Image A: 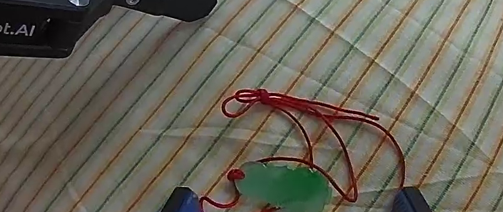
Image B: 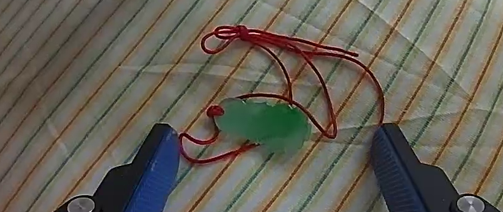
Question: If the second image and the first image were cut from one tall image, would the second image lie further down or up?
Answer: Down

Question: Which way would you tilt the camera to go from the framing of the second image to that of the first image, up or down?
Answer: Up

